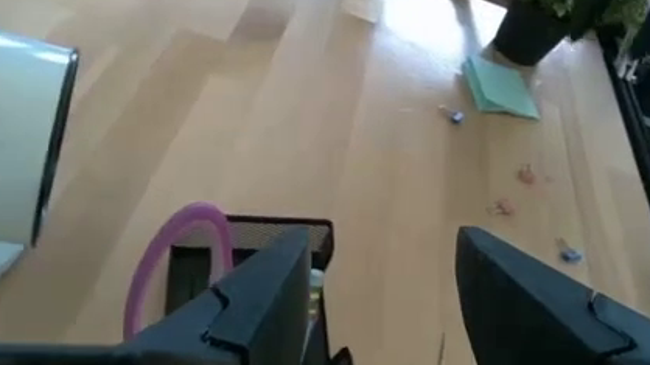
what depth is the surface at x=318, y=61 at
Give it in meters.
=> I'd estimate 0.512 m.
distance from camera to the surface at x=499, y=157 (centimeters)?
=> Looks like 50.4 cm.
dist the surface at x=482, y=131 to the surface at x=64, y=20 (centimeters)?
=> Just about 41.4 cm.
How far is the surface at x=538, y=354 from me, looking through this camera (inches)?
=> Estimated at 2.7 in.
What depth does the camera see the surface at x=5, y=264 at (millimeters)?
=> Approximately 305 mm.
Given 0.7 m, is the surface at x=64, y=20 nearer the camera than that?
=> yes
